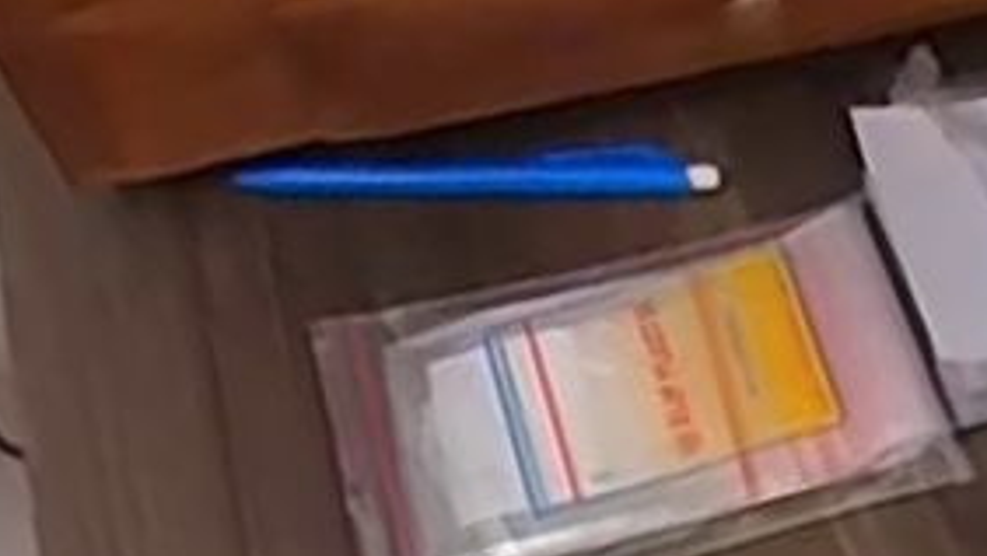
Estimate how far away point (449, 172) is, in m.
0.60
